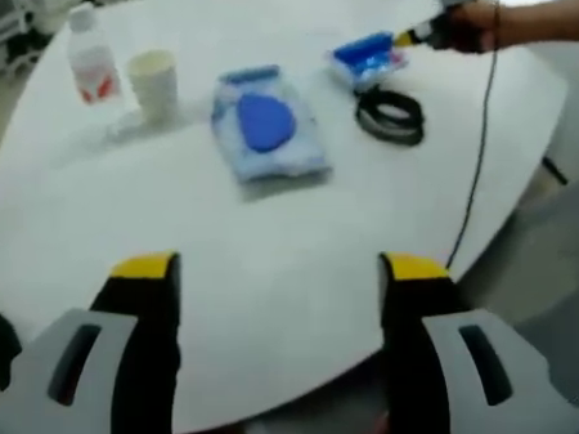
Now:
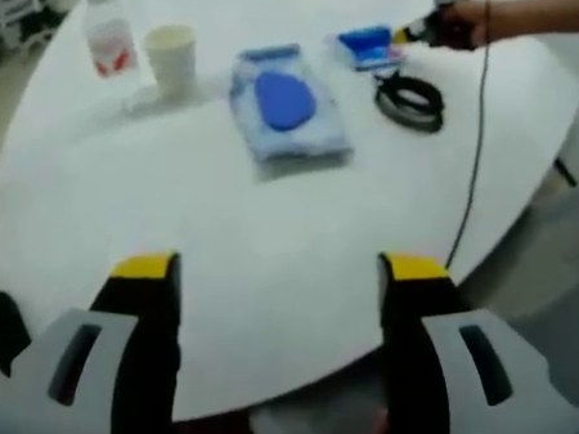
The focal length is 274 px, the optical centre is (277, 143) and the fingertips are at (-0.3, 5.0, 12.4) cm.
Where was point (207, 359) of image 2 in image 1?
[206, 372]
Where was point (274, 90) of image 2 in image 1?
[255, 112]
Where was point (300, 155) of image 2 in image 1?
[282, 175]
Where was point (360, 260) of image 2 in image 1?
[349, 273]
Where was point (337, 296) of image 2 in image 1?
[328, 309]
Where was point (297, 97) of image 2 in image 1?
[278, 117]
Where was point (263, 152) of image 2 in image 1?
[245, 174]
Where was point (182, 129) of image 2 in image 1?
[166, 153]
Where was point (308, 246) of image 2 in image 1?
[294, 263]
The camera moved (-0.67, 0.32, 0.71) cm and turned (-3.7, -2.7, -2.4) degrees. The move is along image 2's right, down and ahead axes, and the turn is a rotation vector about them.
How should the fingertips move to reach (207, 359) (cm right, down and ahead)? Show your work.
Same point in image 1: (206, 372)
Lens distortion: too large to triangulate
Depth ~ 15.1 cm
Right of the camera ~ -5.1 cm
Down from the camera ~ 16.1 cm
From the fingertips = (right, down, depth) - fingertips = (-5.1, 16.1, 15.1) - (-0.3, 5.0, 12.4) = (-4.8, 11.1, 2.7) cm
Is that point where the fingertips would close? no
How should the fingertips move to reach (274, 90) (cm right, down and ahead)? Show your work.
Same point in image 1: (255, 112)
Lens distortion: small
Without the rotation = (255, 112) rotated by (3.7, 2.7, 2.4) degrees = (270, 93)
Shift in x = 270 - 274 = -4 px, too small to triangulate
Depth ~ 35.0 cm
Right of the camera = (x - centre x) * depth / focal length = (274 - 277) * 35.0 / 274 = -0.4 cm
Down from the camera = (y - centre y) * depth / focal length = (90 - 143) * 35.0 / 274 = -6.8 cm
From the fingertips = (right, down, depth) - fingertips = (-0.4, -6.8, 35.0) - (-0.3, 5.0, 12.4) = (-0.1, -11.8, 22.6) cm
Is that point where the fingertips would close? no
